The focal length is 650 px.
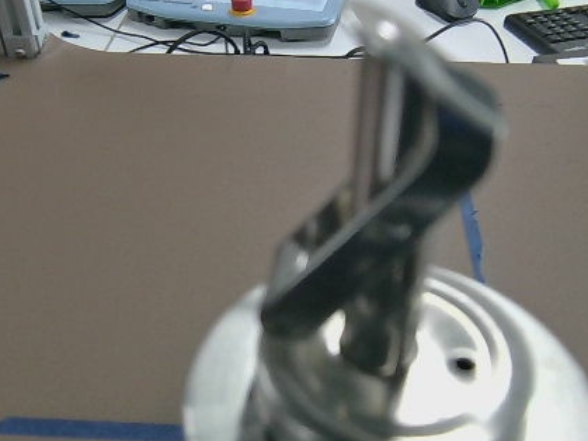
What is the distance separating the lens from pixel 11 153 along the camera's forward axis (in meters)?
0.498

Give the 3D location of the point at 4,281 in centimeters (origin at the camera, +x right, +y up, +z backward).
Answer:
(-17.6, -3.7, -39.5)

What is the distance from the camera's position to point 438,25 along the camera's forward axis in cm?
91.4

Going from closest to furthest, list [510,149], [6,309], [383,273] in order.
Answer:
[383,273]
[6,309]
[510,149]

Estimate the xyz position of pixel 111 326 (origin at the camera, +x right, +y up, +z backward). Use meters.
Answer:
(-0.104, -0.060, -0.371)

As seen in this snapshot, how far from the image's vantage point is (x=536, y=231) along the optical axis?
439 millimetres

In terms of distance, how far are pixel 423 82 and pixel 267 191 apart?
1.101 ft

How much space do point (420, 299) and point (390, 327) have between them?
0.43 inches

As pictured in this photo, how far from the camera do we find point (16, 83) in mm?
576

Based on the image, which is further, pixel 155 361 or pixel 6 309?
pixel 6 309

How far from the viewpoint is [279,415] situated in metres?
0.178

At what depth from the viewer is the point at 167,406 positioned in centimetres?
33.2

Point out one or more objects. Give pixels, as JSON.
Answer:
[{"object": "silver cap", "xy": [400, 420]}]

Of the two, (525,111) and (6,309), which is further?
(525,111)

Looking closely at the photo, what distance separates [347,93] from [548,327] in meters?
0.284

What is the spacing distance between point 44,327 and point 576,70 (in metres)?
0.516

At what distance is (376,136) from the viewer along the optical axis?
0.145 meters

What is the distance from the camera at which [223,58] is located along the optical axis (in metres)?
0.622
